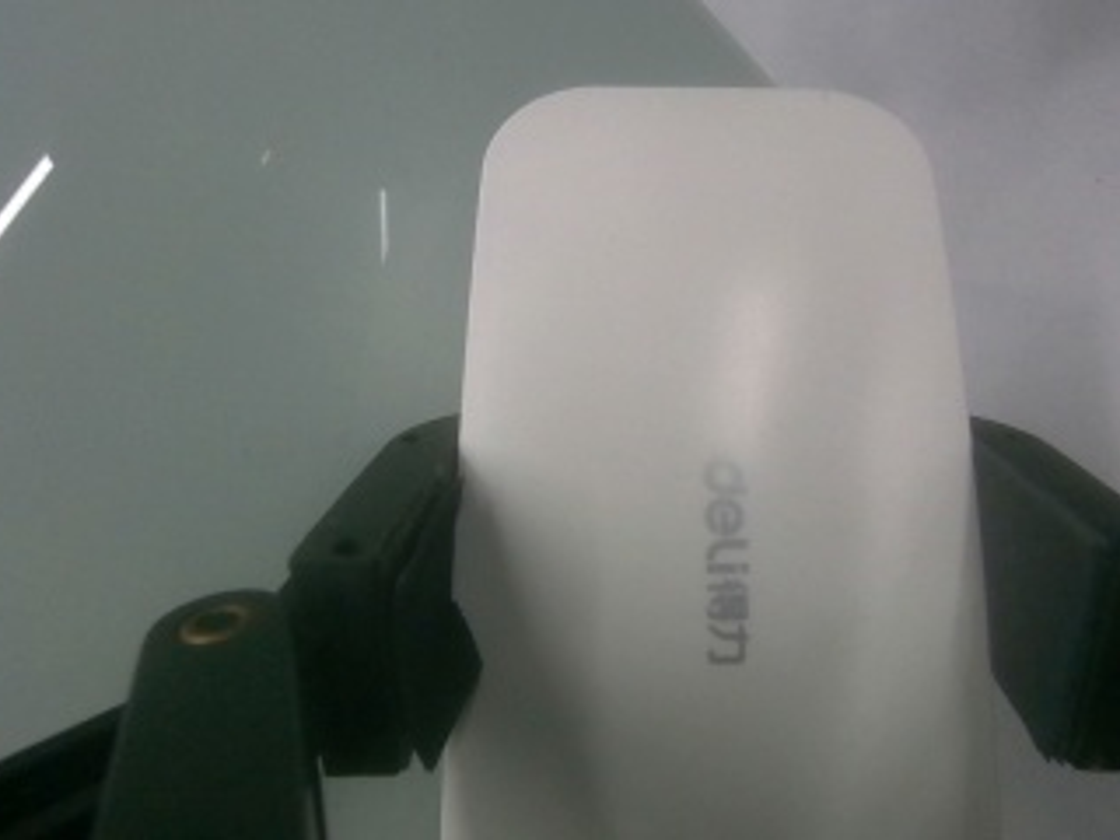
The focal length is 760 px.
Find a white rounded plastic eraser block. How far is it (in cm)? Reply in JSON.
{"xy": [719, 568], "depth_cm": 7.4}
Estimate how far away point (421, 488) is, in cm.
7.5
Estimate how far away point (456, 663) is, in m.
0.07
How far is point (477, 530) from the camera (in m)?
0.08
